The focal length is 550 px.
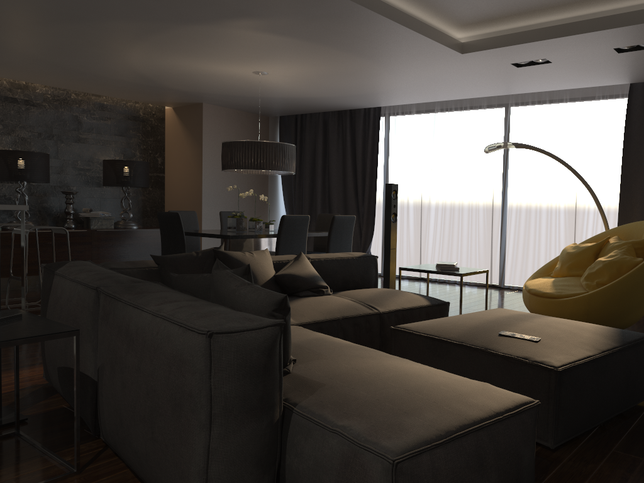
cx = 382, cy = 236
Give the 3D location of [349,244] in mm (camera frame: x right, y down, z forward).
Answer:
(-364, 97, 6004)

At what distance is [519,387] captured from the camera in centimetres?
248

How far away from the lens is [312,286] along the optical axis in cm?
372

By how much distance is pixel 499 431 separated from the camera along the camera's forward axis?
1.78 meters

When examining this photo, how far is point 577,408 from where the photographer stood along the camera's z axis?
2464 mm

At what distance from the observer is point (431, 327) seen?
9.96 ft

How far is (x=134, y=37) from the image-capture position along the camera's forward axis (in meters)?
4.88

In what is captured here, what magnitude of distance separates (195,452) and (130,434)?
441 mm

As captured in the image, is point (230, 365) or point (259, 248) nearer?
point (230, 365)

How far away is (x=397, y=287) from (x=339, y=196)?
2034 millimetres

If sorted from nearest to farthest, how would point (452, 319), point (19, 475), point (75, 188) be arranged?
point (19, 475) < point (452, 319) < point (75, 188)

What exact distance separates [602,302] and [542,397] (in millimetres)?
2108

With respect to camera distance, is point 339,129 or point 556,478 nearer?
point 556,478

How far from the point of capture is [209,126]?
26.4ft

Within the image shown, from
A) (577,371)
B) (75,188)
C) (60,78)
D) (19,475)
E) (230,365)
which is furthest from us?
(75,188)

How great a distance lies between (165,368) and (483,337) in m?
1.58

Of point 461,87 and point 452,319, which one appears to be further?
point 461,87

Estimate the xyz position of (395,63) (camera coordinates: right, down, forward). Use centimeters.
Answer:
(13, -173, 555)

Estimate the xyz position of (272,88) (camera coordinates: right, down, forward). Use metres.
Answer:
(-1.36, -1.83, 6.85)

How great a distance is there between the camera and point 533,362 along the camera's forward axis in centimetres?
245

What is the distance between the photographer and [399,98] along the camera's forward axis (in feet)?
23.9

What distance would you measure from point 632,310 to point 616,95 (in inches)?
132

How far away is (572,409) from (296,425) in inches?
51.2
